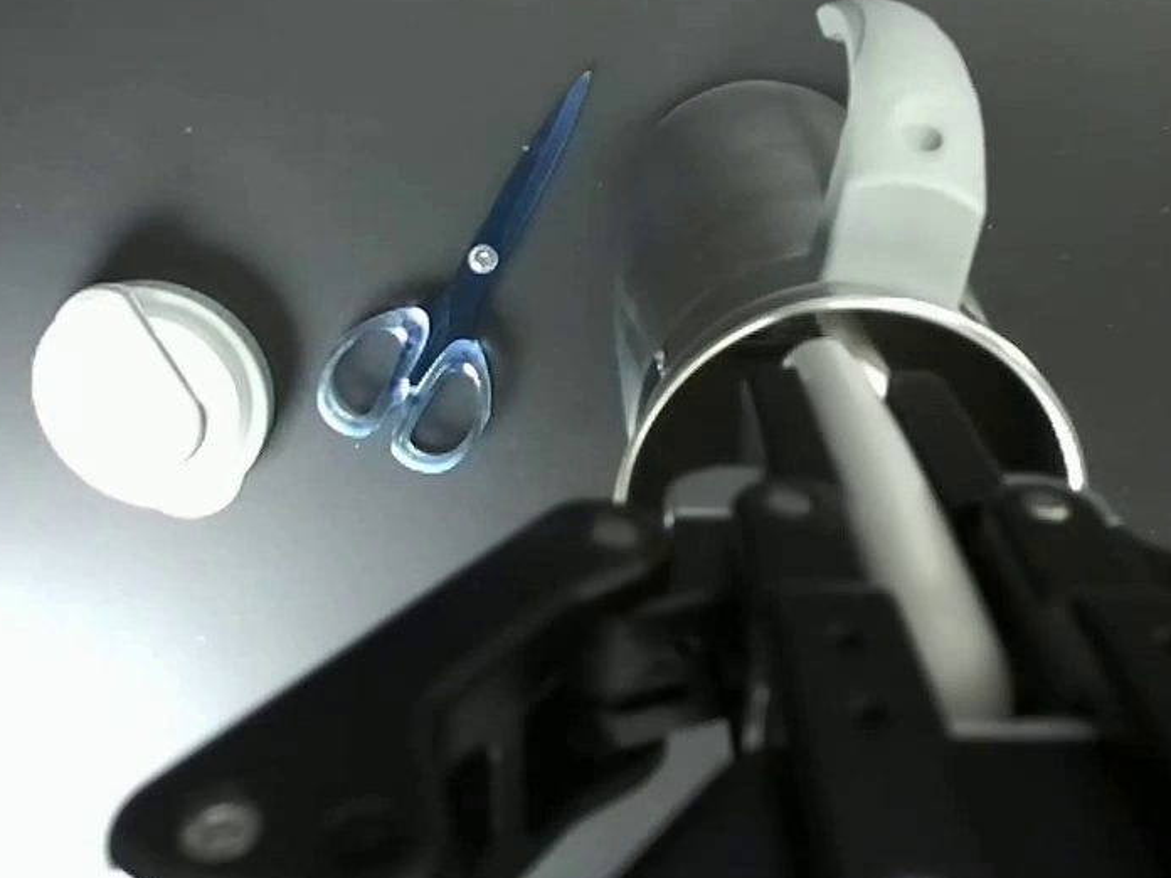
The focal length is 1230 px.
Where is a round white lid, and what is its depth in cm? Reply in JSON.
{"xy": [153, 401], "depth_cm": 45.3}
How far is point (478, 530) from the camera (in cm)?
48.6
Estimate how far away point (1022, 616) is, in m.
0.114
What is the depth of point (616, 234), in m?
0.443
